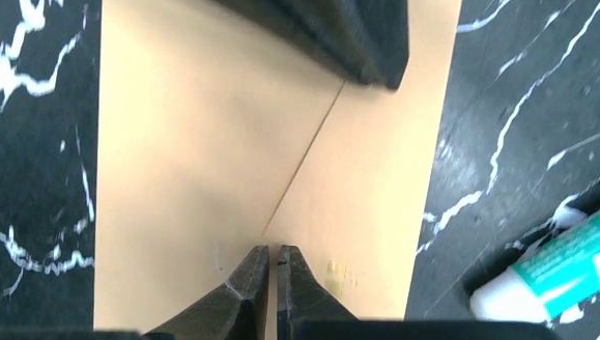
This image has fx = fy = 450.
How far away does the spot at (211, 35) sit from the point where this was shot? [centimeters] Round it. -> The depth is 14 cm.
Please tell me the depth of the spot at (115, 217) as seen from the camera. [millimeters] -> 154 mm.
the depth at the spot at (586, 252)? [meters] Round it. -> It's about 0.13 m away.
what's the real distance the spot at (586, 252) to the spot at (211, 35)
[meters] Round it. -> The distance is about 0.13 m.
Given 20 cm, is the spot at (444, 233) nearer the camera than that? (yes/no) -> Yes
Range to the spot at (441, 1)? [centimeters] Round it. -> Maybe 14 cm.
